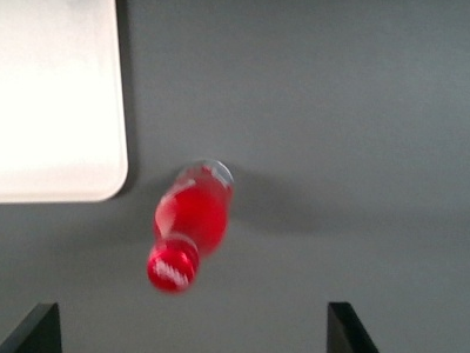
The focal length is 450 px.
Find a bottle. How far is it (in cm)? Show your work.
Pixel: (192, 211)
Edges: (155, 219), (223, 231)
Apparent size = sqrt((223 - 155)**2 + (231 - 219)**2) = 69 px
Physical size ~ 4.6 cm
Distance from the camera = focal length * physical size / apparent size = 450 * 4.6 / 69 = 30.0 cm
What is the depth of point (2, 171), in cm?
42.8
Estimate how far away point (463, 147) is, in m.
0.41
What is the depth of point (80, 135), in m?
0.42
